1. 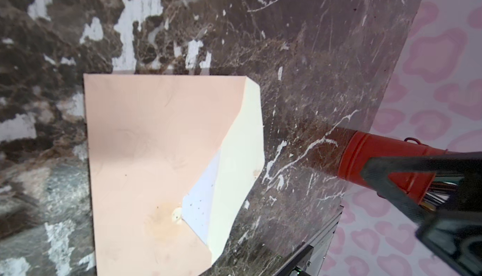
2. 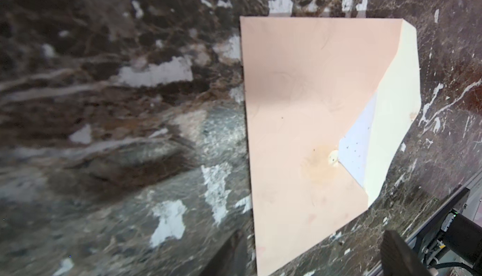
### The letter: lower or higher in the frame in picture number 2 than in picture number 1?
higher

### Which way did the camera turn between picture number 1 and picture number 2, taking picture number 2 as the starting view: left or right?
right

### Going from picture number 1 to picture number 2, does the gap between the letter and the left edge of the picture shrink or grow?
grow

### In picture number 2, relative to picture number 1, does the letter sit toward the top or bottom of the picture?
top

